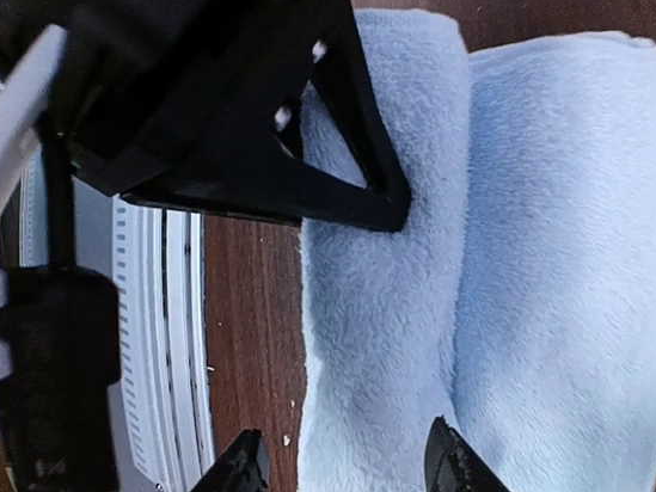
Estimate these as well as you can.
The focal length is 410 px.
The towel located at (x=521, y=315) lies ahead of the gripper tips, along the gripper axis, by 4.1 centimeters.
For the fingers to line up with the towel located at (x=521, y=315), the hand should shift 5.9 centimeters to the right.
